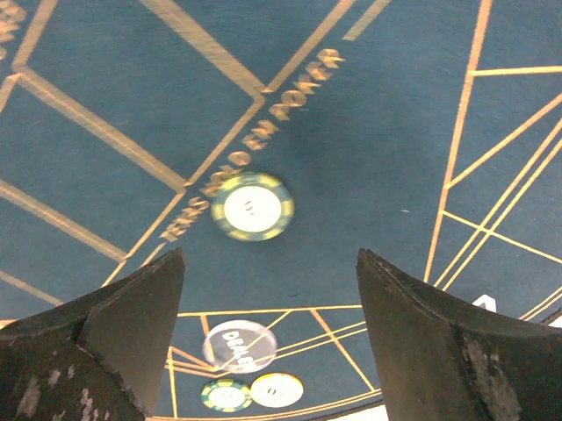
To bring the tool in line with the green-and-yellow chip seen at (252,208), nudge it left.
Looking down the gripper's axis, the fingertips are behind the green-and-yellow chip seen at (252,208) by 3.9 cm.
